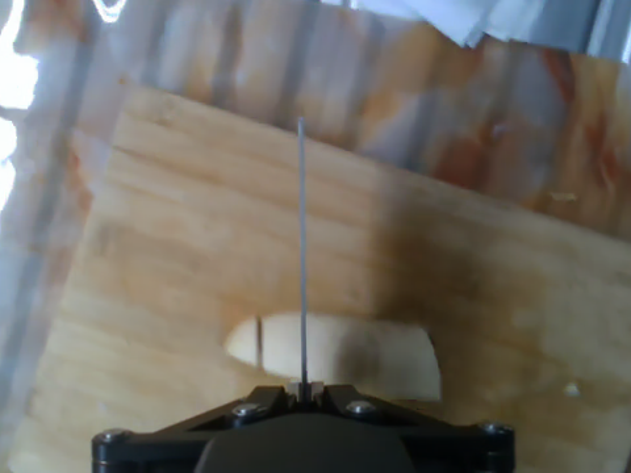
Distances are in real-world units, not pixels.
What's the spatial distance between the point at (364, 104) and the point at (621, 42)?
Answer:
Close to 15.0cm.
Q: distance between the point at (72, 209) and the point at (321, 100)?
Answer:
The distance is about 15.6cm.
Tell me the distance from the viewpoint to the point at (224, 34).
Answer:
It's roughly 33.7cm from the lens.
Could you estimate how far the point at (321, 100) is from the camera?
Answer:
Depth: 33.9cm.
